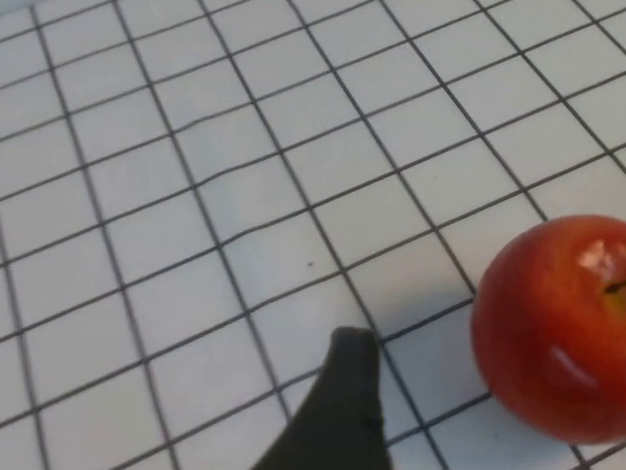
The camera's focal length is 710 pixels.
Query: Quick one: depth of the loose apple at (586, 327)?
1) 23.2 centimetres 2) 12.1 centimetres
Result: 1
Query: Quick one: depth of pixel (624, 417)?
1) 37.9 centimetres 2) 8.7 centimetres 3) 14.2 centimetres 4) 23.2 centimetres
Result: 4
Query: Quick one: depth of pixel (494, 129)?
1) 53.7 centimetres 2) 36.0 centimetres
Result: 2
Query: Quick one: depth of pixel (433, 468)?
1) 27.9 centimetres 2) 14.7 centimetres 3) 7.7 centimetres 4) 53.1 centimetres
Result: 1
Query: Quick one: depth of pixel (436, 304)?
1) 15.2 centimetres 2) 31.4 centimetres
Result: 2
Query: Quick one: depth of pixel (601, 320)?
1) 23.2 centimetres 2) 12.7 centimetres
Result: 1
